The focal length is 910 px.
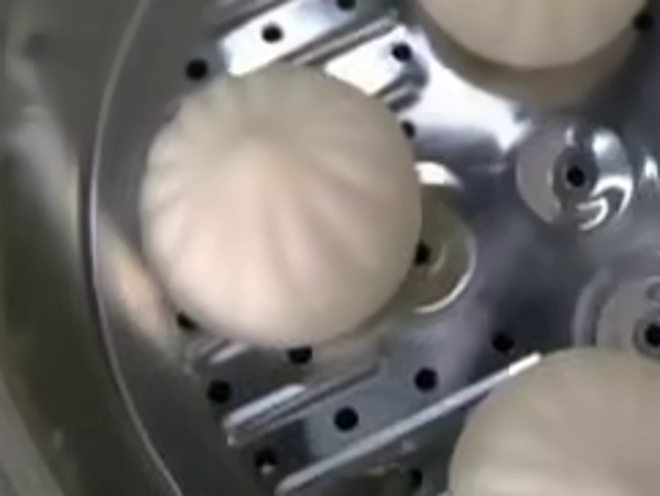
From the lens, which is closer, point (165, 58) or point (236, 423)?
point (236, 423)

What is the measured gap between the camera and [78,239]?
0.270m

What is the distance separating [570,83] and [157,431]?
0.498ft

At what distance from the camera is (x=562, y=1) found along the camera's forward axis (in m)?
0.238

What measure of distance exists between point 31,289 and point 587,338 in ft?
0.468

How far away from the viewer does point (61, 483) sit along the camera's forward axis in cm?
20.7

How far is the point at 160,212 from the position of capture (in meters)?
0.239

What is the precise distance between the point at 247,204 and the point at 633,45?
0.123 metres

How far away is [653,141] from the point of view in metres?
0.252

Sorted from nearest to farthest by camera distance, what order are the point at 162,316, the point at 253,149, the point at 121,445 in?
the point at 253,149 < the point at 121,445 < the point at 162,316

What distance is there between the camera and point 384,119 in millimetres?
238

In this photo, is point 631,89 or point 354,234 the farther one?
point 631,89

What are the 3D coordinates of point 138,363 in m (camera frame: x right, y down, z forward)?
(-0.051, 0.032, 0.268)

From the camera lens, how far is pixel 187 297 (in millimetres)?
238

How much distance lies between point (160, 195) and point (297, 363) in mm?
60

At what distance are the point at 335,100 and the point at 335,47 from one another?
1.99 inches

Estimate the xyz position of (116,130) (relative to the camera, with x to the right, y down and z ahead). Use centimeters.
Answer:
(-6.0, -3.4, 28.5)

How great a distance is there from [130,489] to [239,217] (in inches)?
2.87

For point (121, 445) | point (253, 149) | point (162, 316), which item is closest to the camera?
point (253, 149)

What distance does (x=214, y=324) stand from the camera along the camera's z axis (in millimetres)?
240

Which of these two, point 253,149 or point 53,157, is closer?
point 253,149

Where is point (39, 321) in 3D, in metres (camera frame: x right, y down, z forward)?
(-0.068, 0.018, 0.241)

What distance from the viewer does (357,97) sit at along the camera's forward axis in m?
0.240
